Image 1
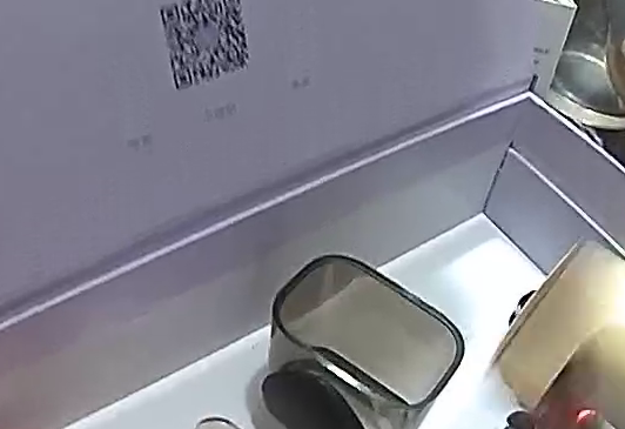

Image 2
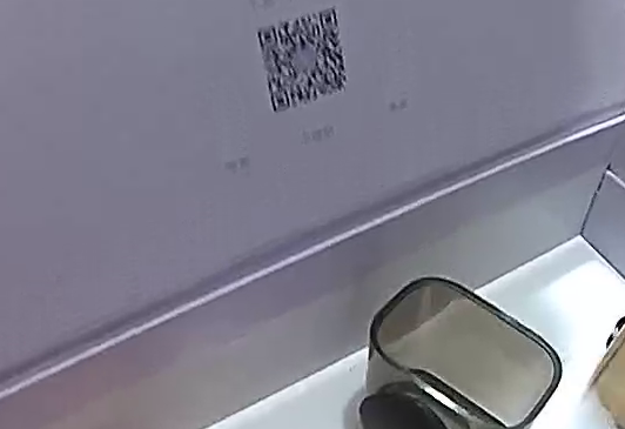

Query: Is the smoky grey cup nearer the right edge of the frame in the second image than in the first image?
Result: yes
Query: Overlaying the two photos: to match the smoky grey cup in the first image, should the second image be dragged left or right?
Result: left
